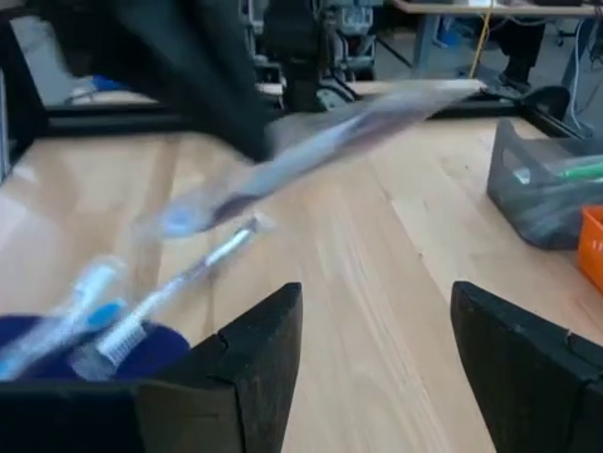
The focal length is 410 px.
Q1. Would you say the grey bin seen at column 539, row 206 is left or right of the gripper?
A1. Right, judging by the image.

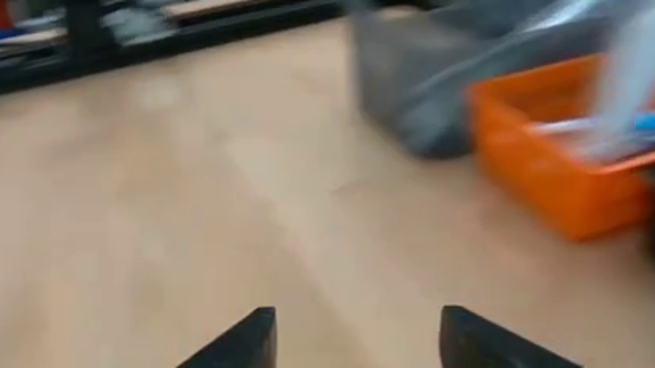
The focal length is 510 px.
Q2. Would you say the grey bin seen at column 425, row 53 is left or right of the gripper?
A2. Right, judging by the image.

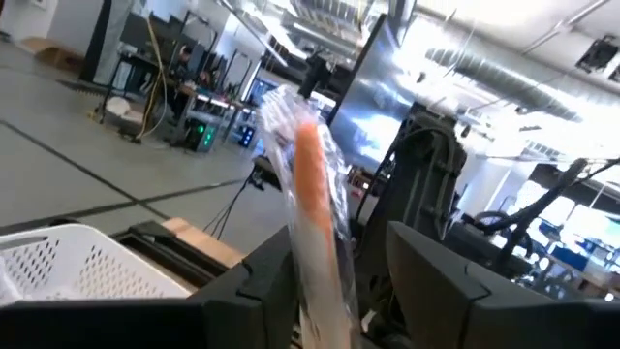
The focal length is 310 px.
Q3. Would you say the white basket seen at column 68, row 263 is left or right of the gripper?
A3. Left, judging by the image.

